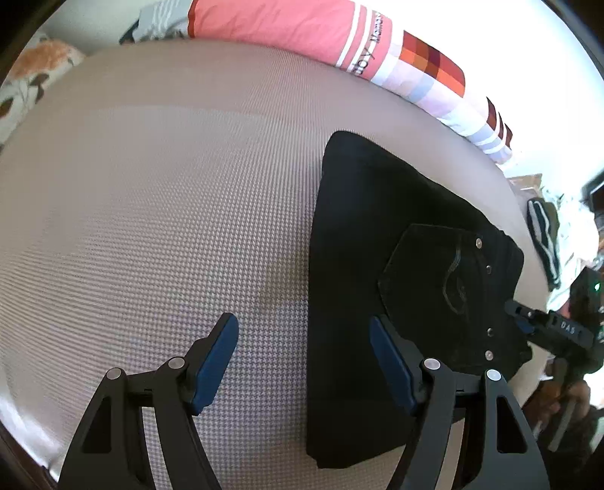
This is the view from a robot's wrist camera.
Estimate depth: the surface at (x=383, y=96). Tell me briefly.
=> It's roughly 33.7 centimeters from the lens.
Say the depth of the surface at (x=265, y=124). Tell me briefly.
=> Somewhere near 20.0 centimeters.
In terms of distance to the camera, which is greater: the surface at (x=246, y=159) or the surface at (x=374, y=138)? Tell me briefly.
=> The surface at (x=374, y=138), by depth.
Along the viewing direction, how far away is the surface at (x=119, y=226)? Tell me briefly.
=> Estimated at 12.3 centimeters.
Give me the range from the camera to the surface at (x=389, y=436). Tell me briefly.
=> Roughly 9.6 centimeters from the viewpoint.
